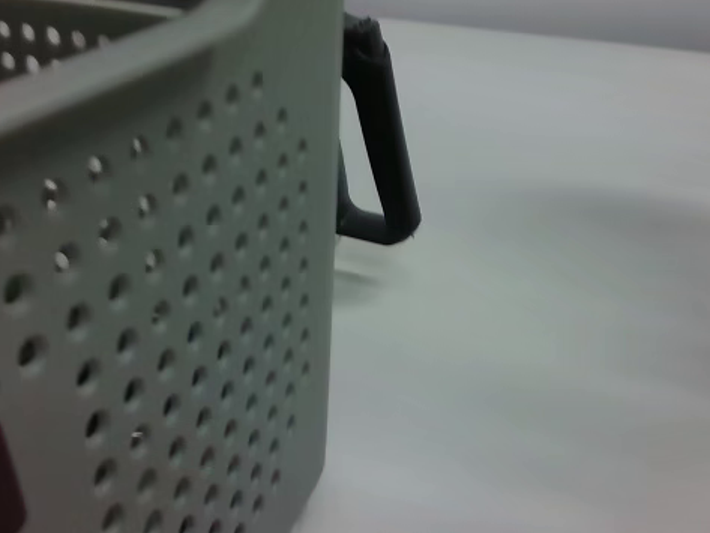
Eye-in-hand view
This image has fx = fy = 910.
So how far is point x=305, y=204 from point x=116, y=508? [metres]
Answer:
Straight line: 0.085 metres.
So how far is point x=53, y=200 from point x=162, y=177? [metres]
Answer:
Straight line: 0.028 metres.
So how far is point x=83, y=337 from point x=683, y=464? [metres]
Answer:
Straight line: 0.220 metres.
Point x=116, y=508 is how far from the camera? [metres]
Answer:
I'd say 0.159 metres.
